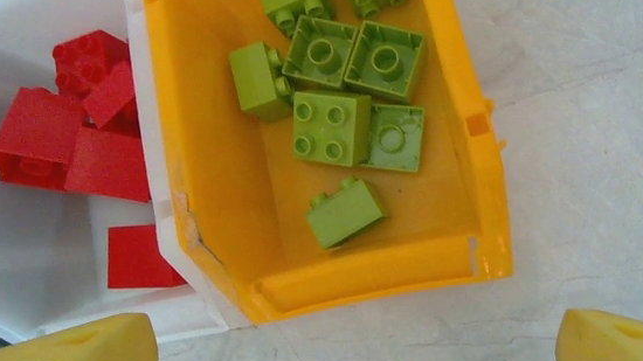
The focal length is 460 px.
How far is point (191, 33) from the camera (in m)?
0.205
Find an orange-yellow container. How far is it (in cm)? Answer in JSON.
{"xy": [242, 193], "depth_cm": 21.3}
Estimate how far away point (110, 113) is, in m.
0.227
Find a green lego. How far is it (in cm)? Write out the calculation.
Position in the image: (338, 216)
Edges: (312, 229), (376, 192)
Span in pixels = √((376 − 312)² + (229 − 192)²) = 74 px
True span ≈ 3.3 cm
Depth = focal length × true span ÷ span in pixels = 460 × 3.3 ÷ 74 = 20.5 cm
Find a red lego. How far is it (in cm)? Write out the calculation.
Position in the image: (138, 265)
Edges: (144, 226), (146, 286)
Span in pixels = √((146 − 144)² + (286 − 226)²) = 60 px
True span ≈ 3.0 cm
Depth = focal length × true span ÷ span in pixels = 460 × 3.0 ÷ 60 = 23.0 cm
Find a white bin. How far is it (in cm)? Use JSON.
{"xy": [42, 237], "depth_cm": 24.3}
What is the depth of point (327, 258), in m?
0.203
